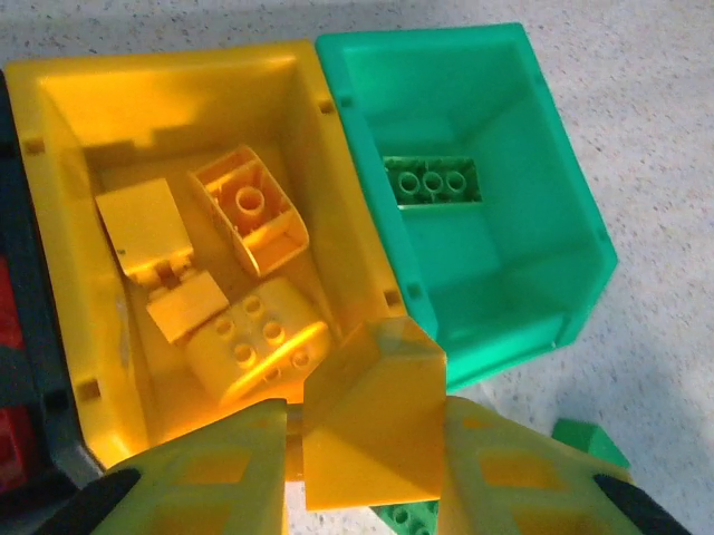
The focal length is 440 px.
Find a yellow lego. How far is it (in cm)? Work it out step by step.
Position in the image: (259, 350)
Edges: (211, 392), (317, 315)
Size in the image = √((317 - 211)² + (392 - 315)²) = 131 px
Physical size ≈ 5.8 cm
Depth = focal length × physical size / size in the image = 440 × 5.8 / 131 = 19.5 cm
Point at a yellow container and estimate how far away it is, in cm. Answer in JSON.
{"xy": [105, 123], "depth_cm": 19.1}
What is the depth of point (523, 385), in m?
0.279
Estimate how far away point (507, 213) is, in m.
0.271
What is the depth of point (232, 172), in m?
0.209
